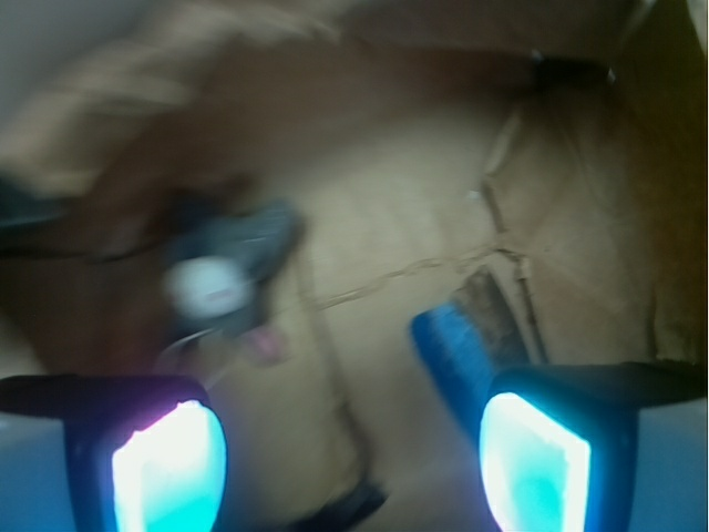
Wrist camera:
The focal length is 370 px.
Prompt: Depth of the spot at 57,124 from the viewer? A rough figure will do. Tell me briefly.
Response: The spot at 57,124 sits 0.09 metres from the camera.

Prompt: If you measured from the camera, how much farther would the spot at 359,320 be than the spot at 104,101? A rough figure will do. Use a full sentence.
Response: Subtracting the depth of the spot at 104,101 from that of the spot at 359,320 gives 0.08 metres.

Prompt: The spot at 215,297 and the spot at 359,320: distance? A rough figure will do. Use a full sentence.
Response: The vector from the spot at 215,297 to the spot at 359,320 has a length of 0.07 metres.

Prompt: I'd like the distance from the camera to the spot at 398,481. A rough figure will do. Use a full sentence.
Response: The distance from the camera to the spot at 398,481 is 0.17 metres.

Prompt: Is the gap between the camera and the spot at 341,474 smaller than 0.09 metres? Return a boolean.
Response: False

